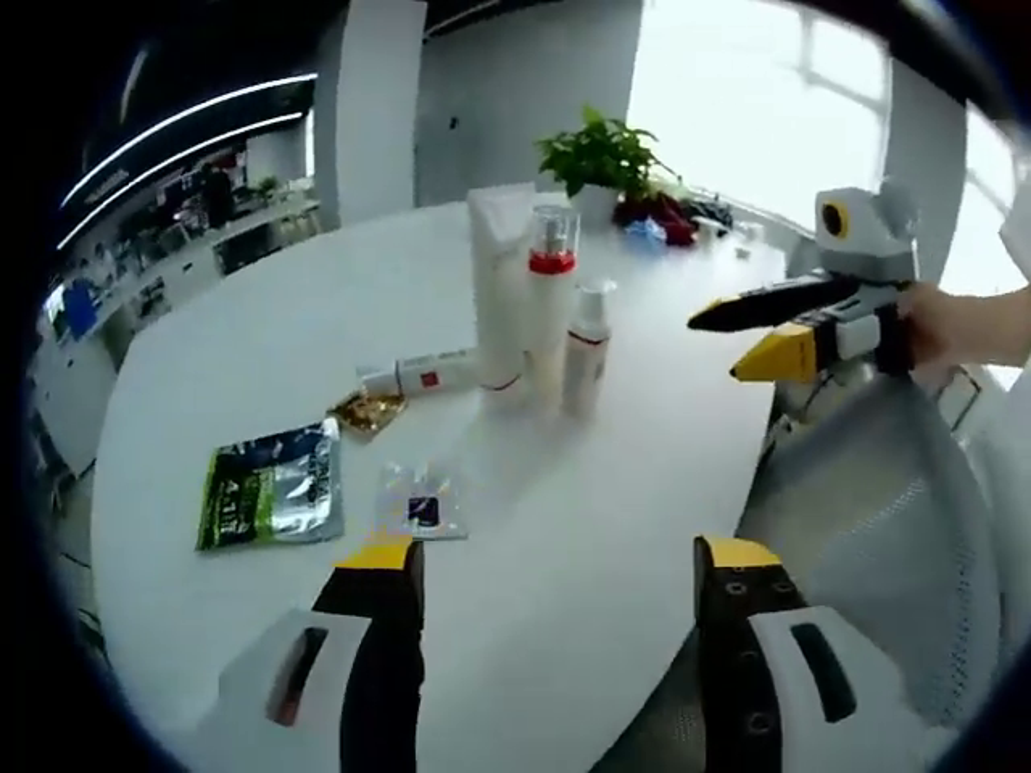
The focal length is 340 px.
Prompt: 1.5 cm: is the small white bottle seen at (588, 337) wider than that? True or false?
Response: true

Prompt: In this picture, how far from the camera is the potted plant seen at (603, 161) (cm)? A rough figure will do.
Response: Estimated at 73 cm.

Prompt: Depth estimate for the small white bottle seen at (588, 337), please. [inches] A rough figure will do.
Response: About 10 in from the camera.

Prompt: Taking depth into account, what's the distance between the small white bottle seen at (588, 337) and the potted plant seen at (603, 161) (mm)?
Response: I'd say 753 mm.

